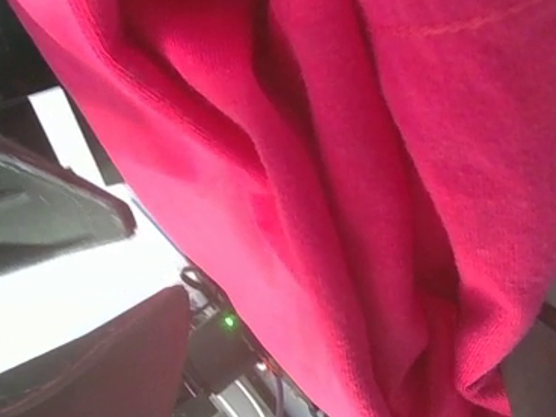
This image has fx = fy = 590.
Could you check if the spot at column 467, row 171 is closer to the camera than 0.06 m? no
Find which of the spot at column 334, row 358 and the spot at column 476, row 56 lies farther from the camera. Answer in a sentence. My answer is the spot at column 334, row 358.
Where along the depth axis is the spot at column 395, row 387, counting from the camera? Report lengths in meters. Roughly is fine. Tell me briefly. Around 0.13 m.
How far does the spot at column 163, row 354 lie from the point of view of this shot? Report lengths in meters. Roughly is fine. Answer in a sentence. I'd estimate 0.13 m.
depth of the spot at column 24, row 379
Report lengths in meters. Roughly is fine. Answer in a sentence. The camera is 0.09 m from the spot at column 24, row 379.
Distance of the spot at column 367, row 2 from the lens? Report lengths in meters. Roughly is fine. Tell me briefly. Estimated at 0.08 m.
